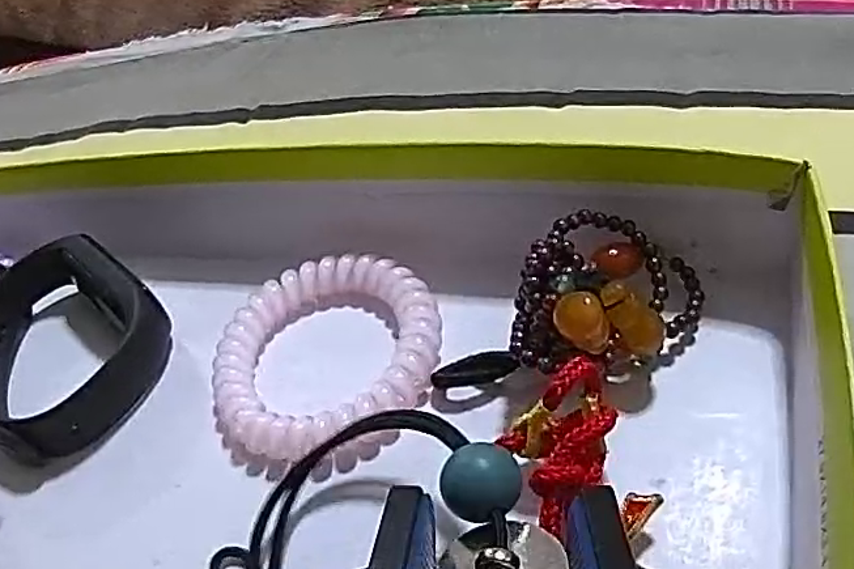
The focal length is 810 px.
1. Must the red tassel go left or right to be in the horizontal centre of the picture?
Left.
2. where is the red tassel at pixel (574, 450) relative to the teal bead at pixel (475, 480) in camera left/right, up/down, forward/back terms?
1.6 cm to the right, then 0.3 cm up, then 0.9 cm forward.
